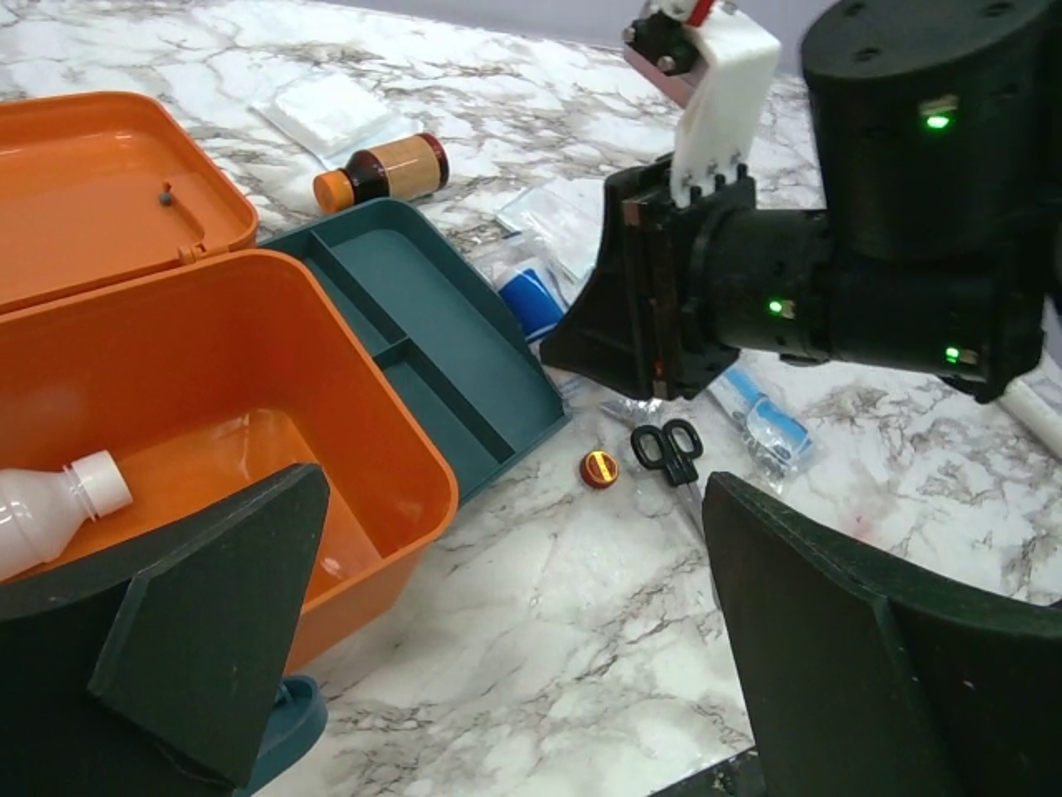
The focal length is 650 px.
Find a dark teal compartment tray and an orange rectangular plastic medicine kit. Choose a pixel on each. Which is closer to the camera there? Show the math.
Dark teal compartment tray: at (433, 324), depth ≈ 45.9 cm
Orange rectangular plastic medicine kit: at (163, 344), depth ≈ 29.5 cm
Depths: 29.5 < 45.9
Closer: orange rectangular plastic medicine kit
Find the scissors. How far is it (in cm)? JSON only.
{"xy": [669, 449], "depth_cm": 45.9}
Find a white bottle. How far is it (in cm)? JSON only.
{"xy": [45, 507], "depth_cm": 28.4}
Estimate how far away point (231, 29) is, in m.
0.560
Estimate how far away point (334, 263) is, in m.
0.441
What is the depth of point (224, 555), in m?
0.102
